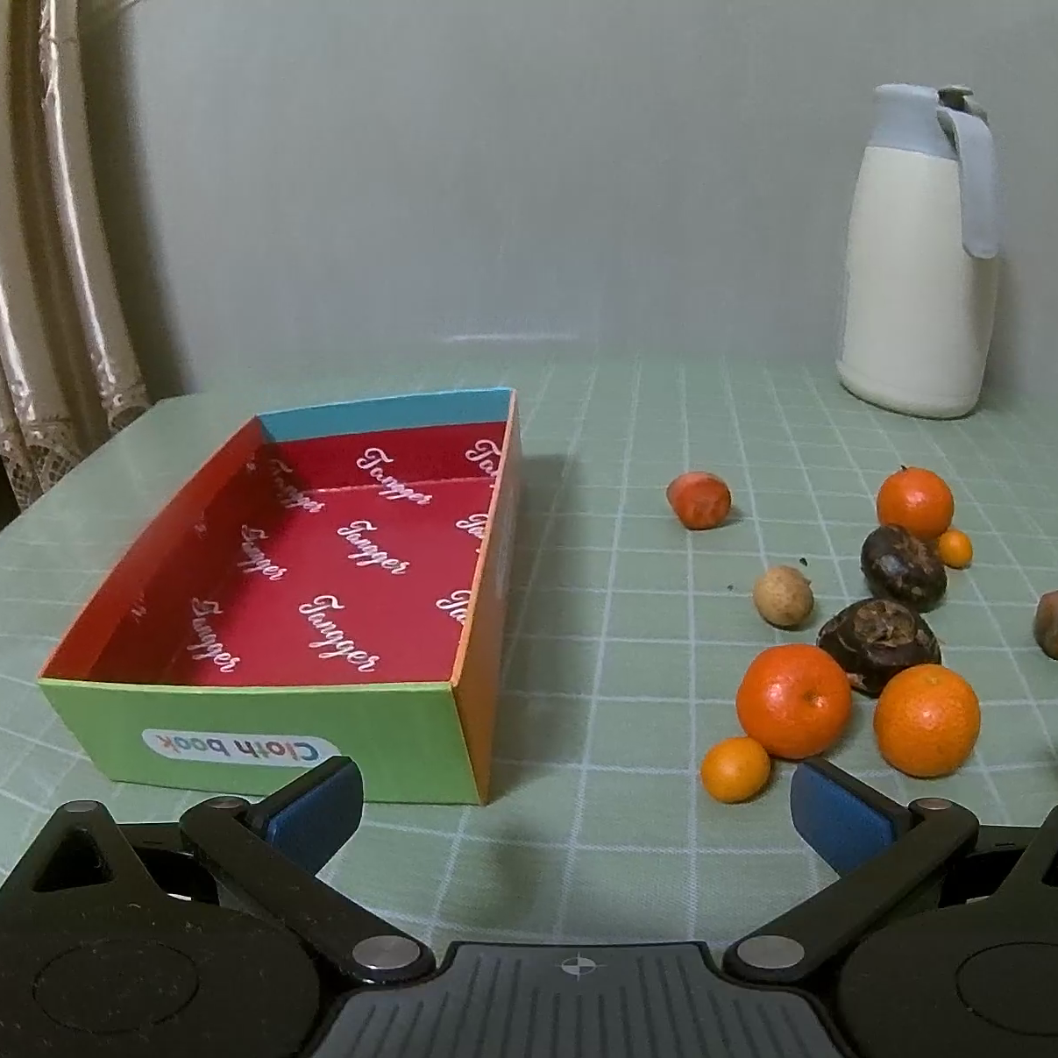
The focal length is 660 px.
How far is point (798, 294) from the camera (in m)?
0.535
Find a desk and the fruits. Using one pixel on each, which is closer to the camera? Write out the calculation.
Desk: pixel (624, 437), depth ≈ 43.6 cm
Fruits: pixel (795, 699), depth ≈ 20.4 cm
Compare the depths: 20.4 < 43.6
Closer: fruits
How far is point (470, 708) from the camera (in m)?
0.193
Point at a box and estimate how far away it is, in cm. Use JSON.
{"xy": [273, 742], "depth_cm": 19.0}
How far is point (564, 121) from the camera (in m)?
0.468
